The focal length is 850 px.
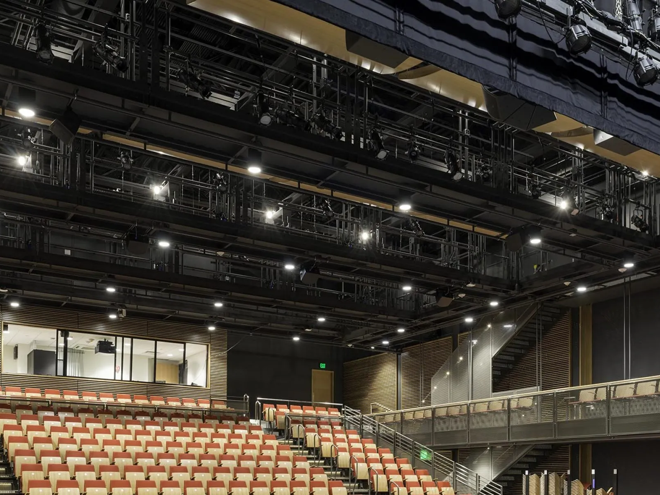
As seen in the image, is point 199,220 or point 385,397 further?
point 385,397

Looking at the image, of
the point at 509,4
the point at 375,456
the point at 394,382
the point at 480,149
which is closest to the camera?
the point at 509,4

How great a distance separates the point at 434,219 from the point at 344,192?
2.48 meters

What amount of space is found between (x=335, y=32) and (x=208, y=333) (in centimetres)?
1960

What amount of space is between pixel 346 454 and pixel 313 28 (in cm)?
1336

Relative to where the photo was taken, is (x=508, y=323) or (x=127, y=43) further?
(x=508, y=323)

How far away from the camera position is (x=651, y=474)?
18546 millimetres

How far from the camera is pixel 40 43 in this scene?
9.96m

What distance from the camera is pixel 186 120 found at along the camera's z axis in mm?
10993

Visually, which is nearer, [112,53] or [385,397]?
[112,53]

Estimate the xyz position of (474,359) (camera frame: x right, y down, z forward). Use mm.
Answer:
(4015, 3103, 23716)

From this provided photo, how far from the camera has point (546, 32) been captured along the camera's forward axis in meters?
7.41

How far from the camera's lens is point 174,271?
811 inches

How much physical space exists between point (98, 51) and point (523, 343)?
49.8ft

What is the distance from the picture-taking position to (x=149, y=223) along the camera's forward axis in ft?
51.0

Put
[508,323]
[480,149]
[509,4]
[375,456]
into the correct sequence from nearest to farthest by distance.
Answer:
[509,4], [480,149], [375,456], [508,323]

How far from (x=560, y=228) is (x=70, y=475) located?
913 cm

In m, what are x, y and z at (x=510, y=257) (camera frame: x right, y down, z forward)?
(4.23, 0.24, 20.03)

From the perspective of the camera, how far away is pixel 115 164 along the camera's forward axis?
15377mm

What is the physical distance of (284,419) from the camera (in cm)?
2126

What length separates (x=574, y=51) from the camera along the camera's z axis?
7358mm

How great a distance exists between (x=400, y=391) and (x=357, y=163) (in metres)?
16.1

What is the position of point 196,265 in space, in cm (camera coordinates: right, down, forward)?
(-373, 50, 2395)
